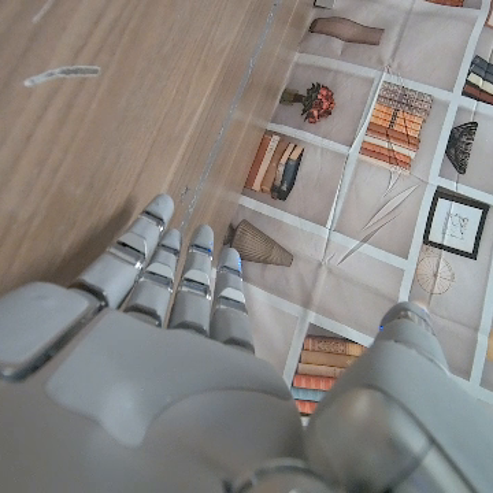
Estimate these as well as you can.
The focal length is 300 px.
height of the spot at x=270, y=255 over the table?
Its height is 9.3 cm.
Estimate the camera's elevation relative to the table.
It's 8.9 cm up.
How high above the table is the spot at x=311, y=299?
Its height is 18.8 cm.
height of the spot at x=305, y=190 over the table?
Its height is 11.6 cm.
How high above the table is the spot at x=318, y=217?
Its height is 15.6 cm.
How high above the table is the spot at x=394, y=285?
Its height is 31.8 cm.
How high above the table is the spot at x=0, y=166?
It's 0.0 cm up.
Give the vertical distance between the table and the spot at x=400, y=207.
Its height is 29.6 cm.
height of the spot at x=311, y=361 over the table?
It's 21.8 cm up.
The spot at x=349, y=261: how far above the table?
Its height is 23.3 cm.
